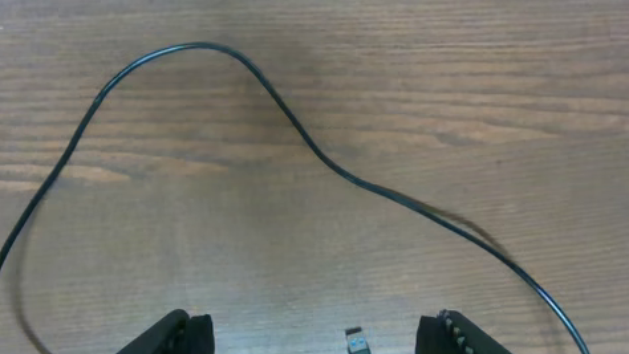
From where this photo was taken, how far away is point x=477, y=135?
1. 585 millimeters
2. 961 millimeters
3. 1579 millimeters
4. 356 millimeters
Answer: 4
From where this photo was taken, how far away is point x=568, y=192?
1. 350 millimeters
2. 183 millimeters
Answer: 1
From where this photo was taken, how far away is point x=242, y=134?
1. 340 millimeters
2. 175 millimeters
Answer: 1
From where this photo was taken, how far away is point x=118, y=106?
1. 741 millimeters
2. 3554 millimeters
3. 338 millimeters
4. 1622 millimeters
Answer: 3
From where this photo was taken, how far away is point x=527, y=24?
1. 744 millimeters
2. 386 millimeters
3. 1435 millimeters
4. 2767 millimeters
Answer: 2
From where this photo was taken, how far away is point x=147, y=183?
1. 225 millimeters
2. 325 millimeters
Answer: 2
